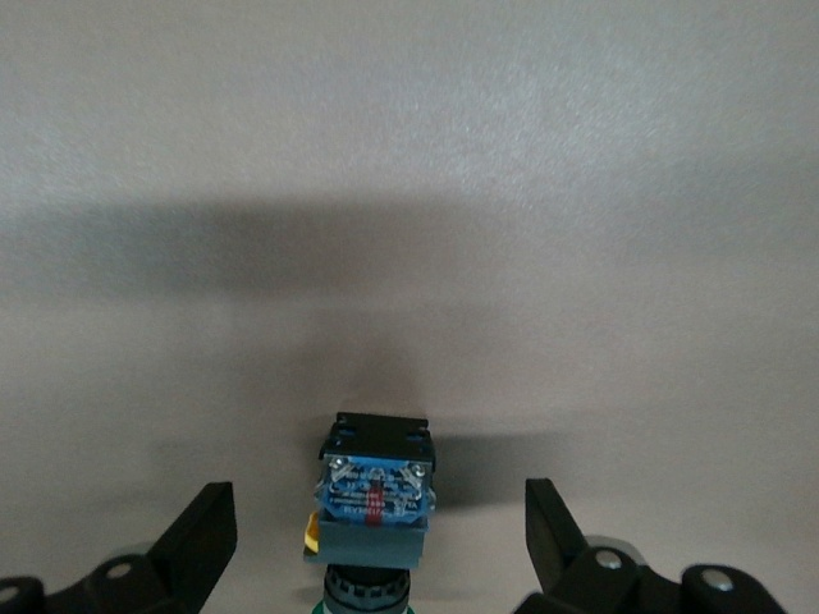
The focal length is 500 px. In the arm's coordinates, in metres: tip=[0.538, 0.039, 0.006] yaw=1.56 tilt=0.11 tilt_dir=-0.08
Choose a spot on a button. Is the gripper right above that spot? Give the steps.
Button: at (374, 503)
Spot straight below the gripper: (380, 489)
Gap right in the picture ≈ 0.001 m
Gap up in the picture ≈ 0.011 m (measured parallel to the ground, though from here the point appears below the landing spot)
Picture right, in the arm's axes = (cos(yaw), sin(yaw)) = (cos(1.56), sin(1.56)) = (0.011, 1.000)
Picture up, in the arm's axes = (-sin(yaw), cos(yaw)) = (-1.000, 0.011)
Move = gap right × picture right + gap up × picture up = 0.001 × (0.011, 1.000) + 0.011 × (-1.000, 0.011) = (-0.011, 0.001) m
New position = tip + move = (0.538, 0.039) + (-0.011, 0.001) = (0.527, 0.040) m
Length of the move = √((-0.011)² + 0.001²) = 0.011 m
Lined up (within 0.02 m)? 0.011 < 0.02, so yes
